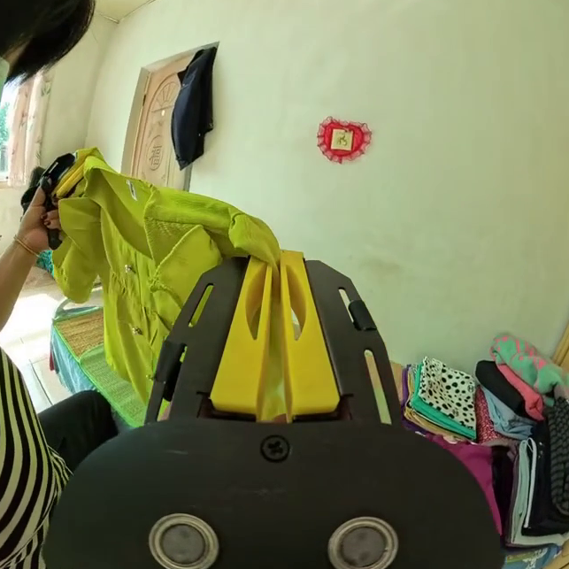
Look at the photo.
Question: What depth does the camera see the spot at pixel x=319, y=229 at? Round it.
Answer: The camera is separated from the spot at pixel x=319, y=229 by 102 centimeters.

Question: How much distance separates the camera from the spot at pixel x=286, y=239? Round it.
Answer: Judging by eye, the spot at pixel x=286, y=239 is 110 centimeters from the camera.

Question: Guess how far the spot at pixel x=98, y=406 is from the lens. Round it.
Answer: From where the picture was taken, the spot at pixel x=98, y=406 is about 49 centimeters away.

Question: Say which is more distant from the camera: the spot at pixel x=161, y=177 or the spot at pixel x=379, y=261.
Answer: Looking at the spot at pixel x=161, y=177 and the spot at pixel x=379, y=261, the one further back is the spot at pixel x=161, y=177.

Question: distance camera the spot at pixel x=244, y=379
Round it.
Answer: Along the camera's viewing axis, the spot at pixel x=244, y=379 is 7 centimeters out.

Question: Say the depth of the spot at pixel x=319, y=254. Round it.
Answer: Seen from the camera, the spot at pixel x=319, y=254 lies at a depth of 105 centimeters.

